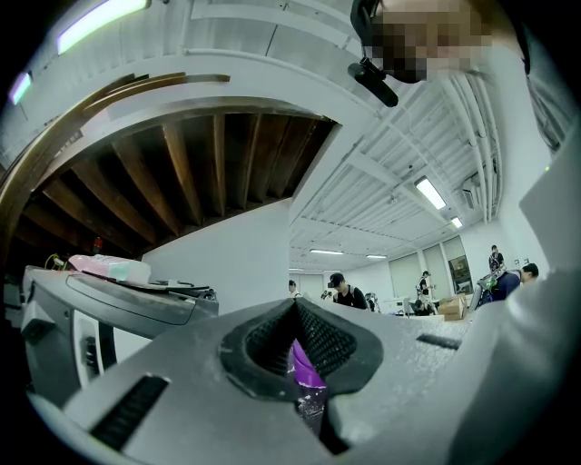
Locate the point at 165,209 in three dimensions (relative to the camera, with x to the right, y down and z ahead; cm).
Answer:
(-111.6, -19.3, 94.8)

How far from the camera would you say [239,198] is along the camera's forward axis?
4.936ft

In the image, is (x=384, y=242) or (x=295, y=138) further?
(x=384, y=242)

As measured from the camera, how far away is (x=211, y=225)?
1510 millimetres

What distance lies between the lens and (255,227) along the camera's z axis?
1.770m

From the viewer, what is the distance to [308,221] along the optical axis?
302.3 centimetres

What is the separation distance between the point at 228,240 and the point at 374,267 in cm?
676.3

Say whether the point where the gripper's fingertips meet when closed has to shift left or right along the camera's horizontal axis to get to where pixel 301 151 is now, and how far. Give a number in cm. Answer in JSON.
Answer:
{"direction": "right", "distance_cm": 8.9}

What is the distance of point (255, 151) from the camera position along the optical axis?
44.08 inches

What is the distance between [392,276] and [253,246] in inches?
260.24

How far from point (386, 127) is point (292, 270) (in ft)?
20.010

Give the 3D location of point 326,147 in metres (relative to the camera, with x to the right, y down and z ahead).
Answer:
(0.349, -0.862, 1.264)

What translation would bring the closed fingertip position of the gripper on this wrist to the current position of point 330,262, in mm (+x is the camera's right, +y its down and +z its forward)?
(1732, 1384, 5882)

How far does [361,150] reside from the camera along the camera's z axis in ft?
4.785

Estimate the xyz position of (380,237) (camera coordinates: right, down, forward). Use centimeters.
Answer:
(275.7, 19.6, 385.1)

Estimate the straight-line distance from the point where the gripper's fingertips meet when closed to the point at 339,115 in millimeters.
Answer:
1352

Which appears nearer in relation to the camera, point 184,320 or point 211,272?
point 184,320

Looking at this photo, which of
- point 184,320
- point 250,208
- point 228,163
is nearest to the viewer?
point 184,320

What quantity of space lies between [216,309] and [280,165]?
1.466 m

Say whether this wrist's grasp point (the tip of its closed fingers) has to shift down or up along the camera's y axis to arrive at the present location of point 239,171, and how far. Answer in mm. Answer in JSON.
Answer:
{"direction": "up", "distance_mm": 603}

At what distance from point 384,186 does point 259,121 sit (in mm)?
2166

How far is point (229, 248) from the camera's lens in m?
1.546

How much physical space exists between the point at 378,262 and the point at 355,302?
5.607m

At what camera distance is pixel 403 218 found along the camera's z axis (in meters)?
2.866

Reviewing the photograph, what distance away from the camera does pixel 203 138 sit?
677mm

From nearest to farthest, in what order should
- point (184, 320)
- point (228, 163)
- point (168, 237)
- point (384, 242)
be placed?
point (184, 320)
point (228, 163)
point (168, 237)
point (384, 242)

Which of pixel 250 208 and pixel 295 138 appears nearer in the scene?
pixel 295 138
